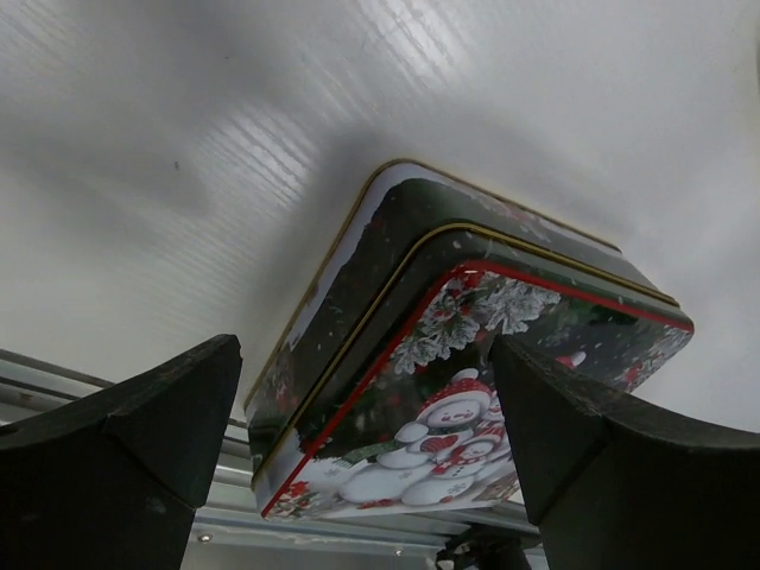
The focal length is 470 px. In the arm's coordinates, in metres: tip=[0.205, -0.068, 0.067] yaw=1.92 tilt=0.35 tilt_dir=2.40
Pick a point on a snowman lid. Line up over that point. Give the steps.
Snowman lid: pixel (466, 388)
Spot straight below the gripper: (348, 301)
Gap right in the image: about 0.039 m
Gap up in the image: about -0.039 m
Image right, in the arm's axes = (cos(yaw), sin(yaw)) = (cos(1.92), sin(1.92)) = (-0.342, 0.940)
Image up, in the arm's axes = (-sin(yaw), cos(yaw)) = (-0.940, -0.342)
Move = gap right * image right + gap up * image up = 0.039 * (-0.342, 0.940) + (-0.039) * (-0.940, -0.342) = (0.023, 0.050) m
Goal = tip + move = (0.205, -0.068) + (0.023, 0.050) = (0.228, -0.018) m
Length of the move = sqrt(0.023^2 + 0.050^2) = 0.055 m
Lined up to begin with (within 0.02 m)? 0.055 >= 0.02, so no
